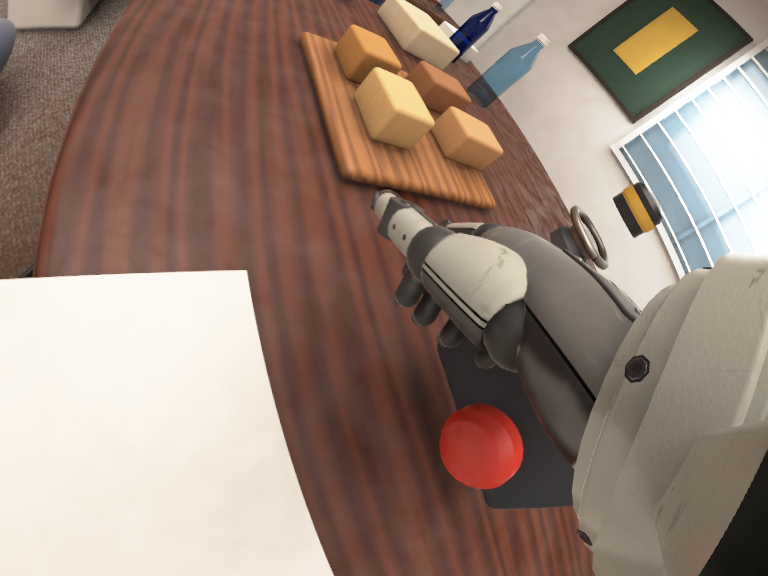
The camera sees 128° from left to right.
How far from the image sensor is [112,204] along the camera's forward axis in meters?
0.170

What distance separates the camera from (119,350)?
14.4 centimetres

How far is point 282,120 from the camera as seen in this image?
0.297 m

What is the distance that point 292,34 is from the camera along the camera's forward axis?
1.261 feet

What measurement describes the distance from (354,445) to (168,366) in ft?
0.414

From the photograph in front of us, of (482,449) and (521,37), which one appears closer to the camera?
(482,449)

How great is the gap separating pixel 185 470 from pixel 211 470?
1.5cm

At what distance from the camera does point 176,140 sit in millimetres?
217

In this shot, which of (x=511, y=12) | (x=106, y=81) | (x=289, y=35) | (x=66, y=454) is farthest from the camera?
(x=511, y=12)

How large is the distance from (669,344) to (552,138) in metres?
2.999

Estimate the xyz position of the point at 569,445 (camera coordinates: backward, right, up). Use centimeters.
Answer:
(-5.3, 3.4, -2.9)

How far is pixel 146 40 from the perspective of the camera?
229 mm

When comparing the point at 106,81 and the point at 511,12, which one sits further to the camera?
the point at 511,12

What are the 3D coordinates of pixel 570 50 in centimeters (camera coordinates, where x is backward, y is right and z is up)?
(-212.6, 158.5, 201.9)

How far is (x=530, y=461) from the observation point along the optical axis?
172mm

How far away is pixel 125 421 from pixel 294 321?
0.126 m

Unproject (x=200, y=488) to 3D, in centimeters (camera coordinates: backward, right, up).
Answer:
(-14.1, -9.6, -10.5)

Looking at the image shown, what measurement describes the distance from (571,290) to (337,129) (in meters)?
0.306

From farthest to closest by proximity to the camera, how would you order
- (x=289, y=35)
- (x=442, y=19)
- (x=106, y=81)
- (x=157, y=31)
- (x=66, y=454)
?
(x=442, y=19) > (x=289, y=35) > (x=157, y=31) > (x=106, y=81) > (x=66, y=454)

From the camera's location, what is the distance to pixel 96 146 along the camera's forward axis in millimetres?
172

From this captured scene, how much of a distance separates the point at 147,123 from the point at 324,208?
0.169 m

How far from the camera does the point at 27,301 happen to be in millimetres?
115

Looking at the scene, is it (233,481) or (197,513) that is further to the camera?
(233,481)
